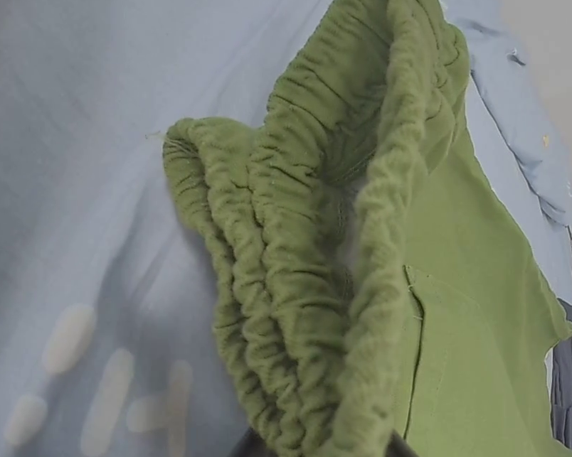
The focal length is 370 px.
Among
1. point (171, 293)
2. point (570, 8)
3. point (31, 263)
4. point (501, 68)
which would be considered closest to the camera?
point (31, 263)

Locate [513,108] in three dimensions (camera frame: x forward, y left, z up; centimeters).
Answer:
(53.7, -38.1, 20.5)

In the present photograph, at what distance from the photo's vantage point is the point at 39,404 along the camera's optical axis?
0.228 feet

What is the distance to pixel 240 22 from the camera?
0.497 ft

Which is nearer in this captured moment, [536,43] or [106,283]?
[106,283]

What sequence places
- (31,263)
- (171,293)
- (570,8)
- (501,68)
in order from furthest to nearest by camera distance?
(570,8), (501,68), (171,293), (31,263)

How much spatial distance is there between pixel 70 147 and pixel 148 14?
0.202ft

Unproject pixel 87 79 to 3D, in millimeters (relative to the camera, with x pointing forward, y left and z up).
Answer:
(97, 59, 43)

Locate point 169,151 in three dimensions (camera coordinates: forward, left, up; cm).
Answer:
(10.8, 3.5, 2.3)

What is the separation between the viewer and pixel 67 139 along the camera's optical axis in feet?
0.296

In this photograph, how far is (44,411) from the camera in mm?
70

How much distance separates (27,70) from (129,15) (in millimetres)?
44

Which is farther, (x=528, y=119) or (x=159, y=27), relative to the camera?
(x=528, y=119)

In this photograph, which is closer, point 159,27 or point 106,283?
point 106,283

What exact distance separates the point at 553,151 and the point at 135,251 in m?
0.817

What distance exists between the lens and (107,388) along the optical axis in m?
0.081

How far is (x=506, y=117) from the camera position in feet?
1.764

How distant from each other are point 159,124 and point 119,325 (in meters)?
0.061

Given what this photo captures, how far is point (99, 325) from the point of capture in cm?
8.4

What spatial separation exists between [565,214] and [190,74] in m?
0.873

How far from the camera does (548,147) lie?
0.614m

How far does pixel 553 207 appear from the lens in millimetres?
682
